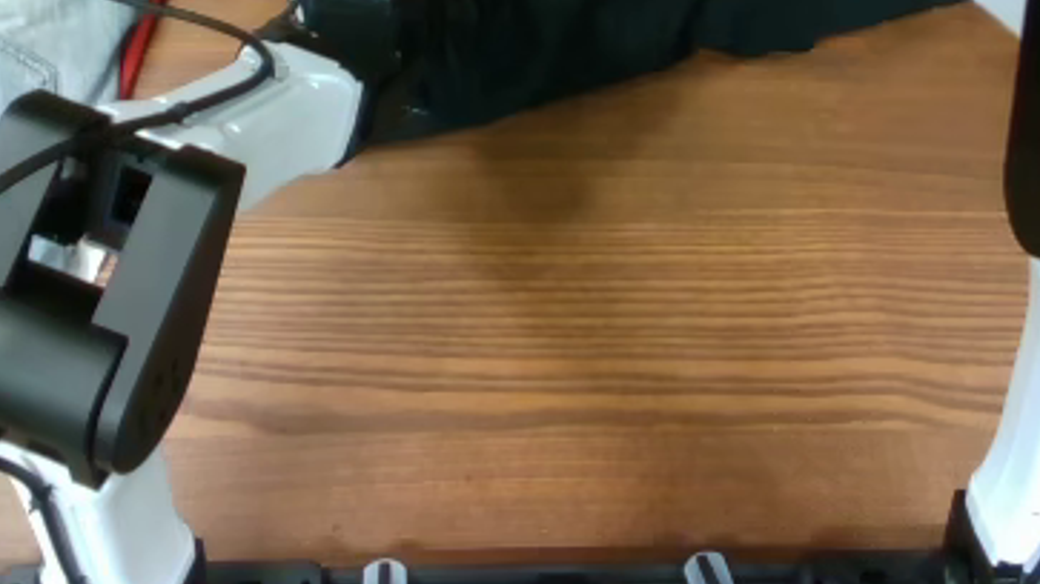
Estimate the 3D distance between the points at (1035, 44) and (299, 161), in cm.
34.4
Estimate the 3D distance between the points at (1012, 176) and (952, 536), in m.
0.247
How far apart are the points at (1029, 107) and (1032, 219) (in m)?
0.049
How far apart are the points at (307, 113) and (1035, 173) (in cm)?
33.3
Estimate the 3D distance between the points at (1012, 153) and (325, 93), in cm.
32.5
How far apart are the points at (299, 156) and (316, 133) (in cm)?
1.6
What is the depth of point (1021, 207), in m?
0.585
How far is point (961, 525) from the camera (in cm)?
71.5
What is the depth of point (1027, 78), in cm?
57.3
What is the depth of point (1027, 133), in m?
0.576
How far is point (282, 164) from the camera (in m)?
0.618
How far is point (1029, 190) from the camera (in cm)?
57.5
